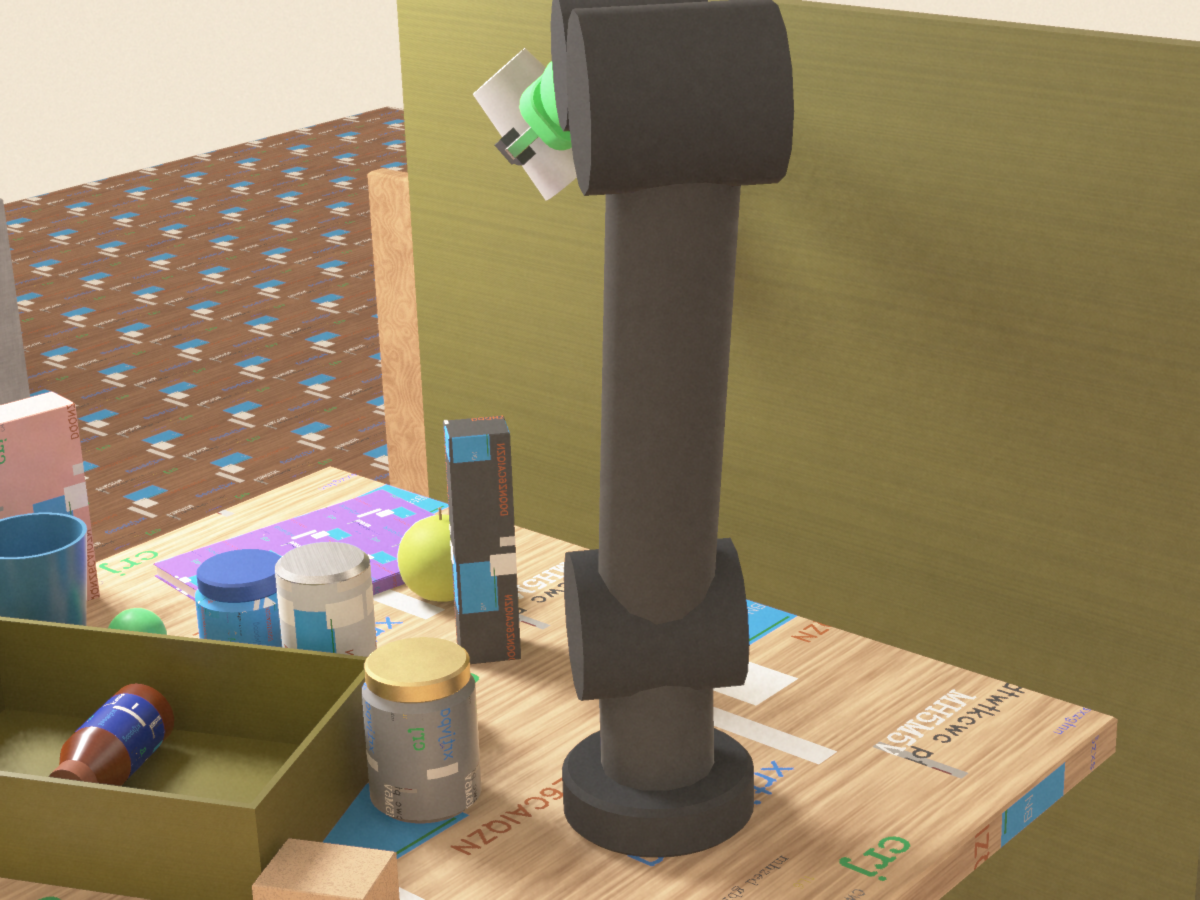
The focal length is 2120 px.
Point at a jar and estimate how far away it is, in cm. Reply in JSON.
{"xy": [421, 730], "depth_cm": 134.1}
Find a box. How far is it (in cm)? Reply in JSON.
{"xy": [483, 538], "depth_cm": 154.5}
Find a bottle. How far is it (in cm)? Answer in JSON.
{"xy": [117, 737], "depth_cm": 140.2}
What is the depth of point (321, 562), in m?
1.465
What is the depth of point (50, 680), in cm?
151.0
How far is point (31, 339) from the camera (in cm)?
531.8
